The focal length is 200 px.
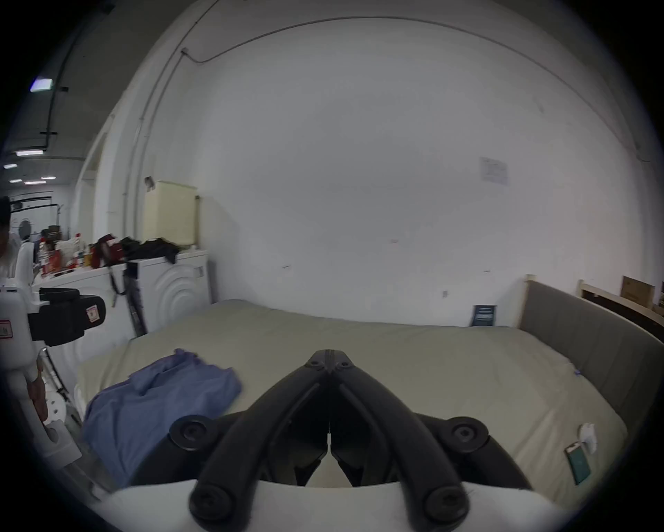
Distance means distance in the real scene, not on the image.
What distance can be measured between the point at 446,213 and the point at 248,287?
134.7 centimetres

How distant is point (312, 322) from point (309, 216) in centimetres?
60.6

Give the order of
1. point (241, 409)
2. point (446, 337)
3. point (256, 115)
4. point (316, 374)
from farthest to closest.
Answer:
1. point (256, 115)
2. point (446, 337)
3. point (241, 409)
4. point (316, 374)

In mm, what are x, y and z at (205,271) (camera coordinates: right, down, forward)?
(-880, 33, 1182)

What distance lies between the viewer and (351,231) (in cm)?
109.3

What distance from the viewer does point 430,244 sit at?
1.011 meters

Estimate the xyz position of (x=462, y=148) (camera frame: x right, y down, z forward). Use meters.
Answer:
(0.790, -0.717, 0.882)

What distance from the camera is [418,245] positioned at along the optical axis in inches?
40.36

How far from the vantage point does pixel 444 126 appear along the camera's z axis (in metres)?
0.882

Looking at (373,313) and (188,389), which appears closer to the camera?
(188,389)

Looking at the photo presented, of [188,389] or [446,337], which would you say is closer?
[188,389]

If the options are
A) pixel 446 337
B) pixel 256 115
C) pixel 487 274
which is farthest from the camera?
pixel 256 115

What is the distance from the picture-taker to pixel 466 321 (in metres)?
1.009

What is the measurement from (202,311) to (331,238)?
884 mm

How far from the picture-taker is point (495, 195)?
34.53 inches

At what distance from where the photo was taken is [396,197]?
1.015m

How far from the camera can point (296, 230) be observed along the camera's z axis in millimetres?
1160

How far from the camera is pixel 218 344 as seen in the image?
69.7 centimetres

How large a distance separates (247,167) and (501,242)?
172.7 cm

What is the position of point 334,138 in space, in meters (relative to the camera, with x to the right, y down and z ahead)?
(0.016, -0.779, 1.035)

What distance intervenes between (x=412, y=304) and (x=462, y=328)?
34.9 cm

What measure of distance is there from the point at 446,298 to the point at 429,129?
3.370ft

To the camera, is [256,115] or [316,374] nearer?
[316,374]
